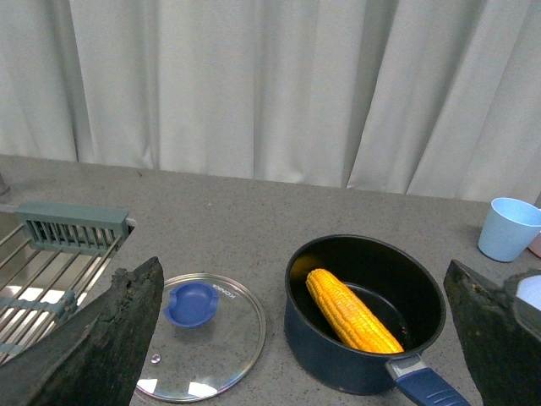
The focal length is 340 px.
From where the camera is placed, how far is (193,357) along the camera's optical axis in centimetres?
37.0

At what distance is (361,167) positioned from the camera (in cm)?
66.8

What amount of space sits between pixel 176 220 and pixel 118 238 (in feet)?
0.338

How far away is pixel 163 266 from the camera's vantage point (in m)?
0.489

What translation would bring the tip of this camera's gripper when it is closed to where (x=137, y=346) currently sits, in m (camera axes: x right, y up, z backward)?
(-0.043, -0.016, 0.019)

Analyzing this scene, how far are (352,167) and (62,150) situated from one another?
62.0cm

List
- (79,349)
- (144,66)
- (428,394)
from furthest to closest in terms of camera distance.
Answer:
(144,66), (428,394), (79,349)

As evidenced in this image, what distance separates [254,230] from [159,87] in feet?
1.059

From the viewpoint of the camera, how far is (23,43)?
0.597 meters

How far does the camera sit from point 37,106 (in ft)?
2.188

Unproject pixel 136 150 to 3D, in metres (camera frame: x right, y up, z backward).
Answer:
(-0.279, 0.120, -0.702)

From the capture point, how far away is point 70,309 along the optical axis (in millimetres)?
460

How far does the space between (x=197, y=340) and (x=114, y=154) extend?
0.487 meters

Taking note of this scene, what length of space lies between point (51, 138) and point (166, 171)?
0.833 feet

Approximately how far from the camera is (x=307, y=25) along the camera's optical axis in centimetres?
54.8

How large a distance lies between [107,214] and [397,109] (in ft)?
1.770

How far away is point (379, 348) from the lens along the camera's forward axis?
1.048ft

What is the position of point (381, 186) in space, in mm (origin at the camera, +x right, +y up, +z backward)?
(231, 46, -699)

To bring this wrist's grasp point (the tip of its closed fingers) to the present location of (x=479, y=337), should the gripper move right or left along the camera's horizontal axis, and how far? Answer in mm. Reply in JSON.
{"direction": "right", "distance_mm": 42}

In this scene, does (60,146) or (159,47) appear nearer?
(159,47)

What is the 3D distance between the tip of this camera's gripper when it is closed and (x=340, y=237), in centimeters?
33.1

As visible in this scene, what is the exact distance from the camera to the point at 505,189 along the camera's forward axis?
0.680 meters

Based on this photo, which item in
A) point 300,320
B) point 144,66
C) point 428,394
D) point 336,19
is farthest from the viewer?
point 144,66

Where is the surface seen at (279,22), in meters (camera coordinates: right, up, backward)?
(0.015, 0.308, -0.556)

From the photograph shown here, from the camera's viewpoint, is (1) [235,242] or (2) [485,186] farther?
(2) [485,186]

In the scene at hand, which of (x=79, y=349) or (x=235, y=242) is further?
(x=235, y=242)

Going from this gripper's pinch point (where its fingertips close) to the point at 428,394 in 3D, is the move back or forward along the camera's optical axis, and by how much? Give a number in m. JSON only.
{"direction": "forward", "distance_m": 0.166}
